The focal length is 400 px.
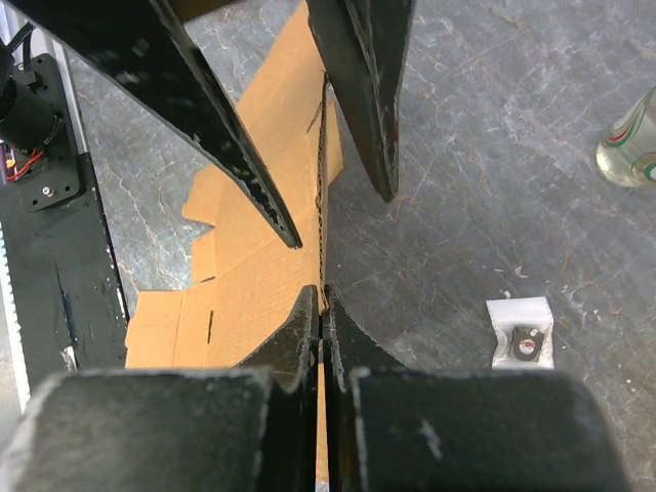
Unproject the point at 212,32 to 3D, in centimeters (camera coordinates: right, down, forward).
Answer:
(-13.5, -25.4, 47.1)

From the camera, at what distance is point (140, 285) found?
16.22 inches

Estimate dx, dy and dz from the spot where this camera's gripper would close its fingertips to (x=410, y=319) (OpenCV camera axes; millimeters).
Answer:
(80, 49, 219)

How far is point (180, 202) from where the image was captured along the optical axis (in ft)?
1.401

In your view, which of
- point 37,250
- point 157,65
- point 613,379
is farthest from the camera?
point 37,250

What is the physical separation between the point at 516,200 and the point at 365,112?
31.6cm

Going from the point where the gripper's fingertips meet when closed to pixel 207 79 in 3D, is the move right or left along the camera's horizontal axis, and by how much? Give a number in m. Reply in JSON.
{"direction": "left", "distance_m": 0.023}

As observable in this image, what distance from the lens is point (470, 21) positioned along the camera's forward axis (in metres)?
0.427

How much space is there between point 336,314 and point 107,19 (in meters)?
0.084

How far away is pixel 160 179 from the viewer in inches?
17.18

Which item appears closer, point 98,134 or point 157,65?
point 157,65

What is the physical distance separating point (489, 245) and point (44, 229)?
46.8 centimetres

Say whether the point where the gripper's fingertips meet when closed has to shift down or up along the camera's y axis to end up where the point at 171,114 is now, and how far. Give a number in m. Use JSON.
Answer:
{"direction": "up", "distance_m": 0.047}

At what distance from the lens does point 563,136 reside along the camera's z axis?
386 millimetres

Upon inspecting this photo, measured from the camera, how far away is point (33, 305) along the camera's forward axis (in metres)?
0.419

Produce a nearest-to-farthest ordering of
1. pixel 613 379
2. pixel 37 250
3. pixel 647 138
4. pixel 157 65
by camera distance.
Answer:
pixel 157 65 → pixel 647 138 → pixel 613 379 → pixel 37 250

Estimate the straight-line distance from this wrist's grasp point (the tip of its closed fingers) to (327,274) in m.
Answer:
0.240

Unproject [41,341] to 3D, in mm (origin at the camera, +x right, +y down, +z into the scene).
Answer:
(-294, 98, 409)

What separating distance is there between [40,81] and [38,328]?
29.3 cm

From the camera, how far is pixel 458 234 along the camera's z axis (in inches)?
14.95

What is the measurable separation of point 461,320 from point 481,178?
13.8 cm

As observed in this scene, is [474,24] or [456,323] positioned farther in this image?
[474,24]

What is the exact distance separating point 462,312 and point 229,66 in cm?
36.8

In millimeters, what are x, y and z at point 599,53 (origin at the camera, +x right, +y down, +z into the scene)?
(275, -194, 400)

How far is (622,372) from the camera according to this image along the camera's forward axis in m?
0.335

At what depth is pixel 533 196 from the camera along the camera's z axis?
378 mm
